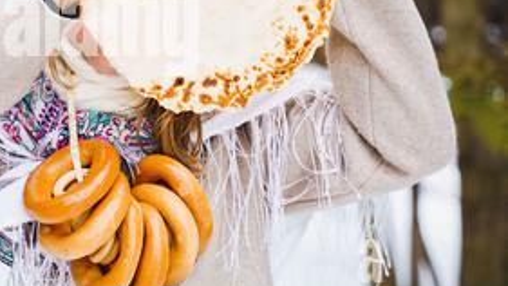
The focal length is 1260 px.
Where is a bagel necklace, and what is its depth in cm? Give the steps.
Position in the image: (118, 218)
Endpoints: (42, 163), (190, 270)
Span in the image = sqrt((190 - 42)^2 + (270 - 163)^2) = 183 px
Actual span: about 16.9 cm
Depth = focal length * actual span / span in the image = 1260 * 16.9 / 183 = 116.4 cm
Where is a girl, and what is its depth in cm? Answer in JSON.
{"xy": [18, 100], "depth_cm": 121.7}
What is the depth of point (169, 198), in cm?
118.0
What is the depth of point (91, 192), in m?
1.141
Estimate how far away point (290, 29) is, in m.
1.137
